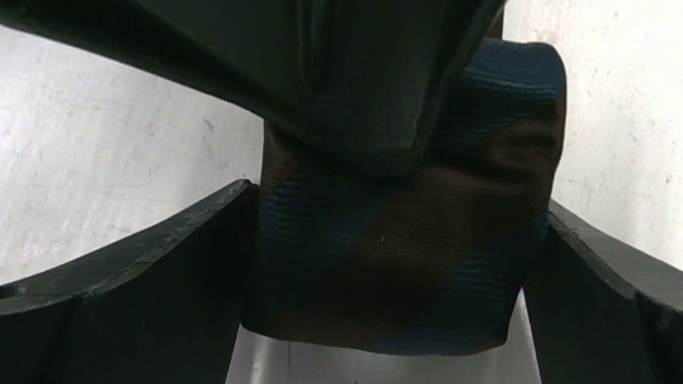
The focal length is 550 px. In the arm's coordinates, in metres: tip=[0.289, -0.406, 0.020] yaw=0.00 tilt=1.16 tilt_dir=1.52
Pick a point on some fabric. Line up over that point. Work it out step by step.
Fabric: at (393, 258)
Going straight down, the gripper lands at: (384, 195)
Gap right in the image ~ -0.001 m
Gap up in the image ~ -0.019 m
Image right, in the arm's axes = (cos(yaw), sin(yaw)) = (cos(0.00), sin(0.00)) = (1.000, 0.000)
Image up, in the arm's axes = (-sin(yaw), cos(yaw)) = (0.000, 1.000)
Move = gap right * image right + gap up * image up = -0.001 * (1.000, 0.000) + (-0.019) * (0.000, 1.000) = (-0.001, -0.019) m
New position = tip + move = (0.289, -0.406) + (-0.001, -0.019) = (0.288, -0.425) m
Length of the move = sqrt((-0.001)**2 + (-0.019)**2) = 0.019 m
Lined up to begin with (within 0.02 m)? 0.019 < 0.02, so yes
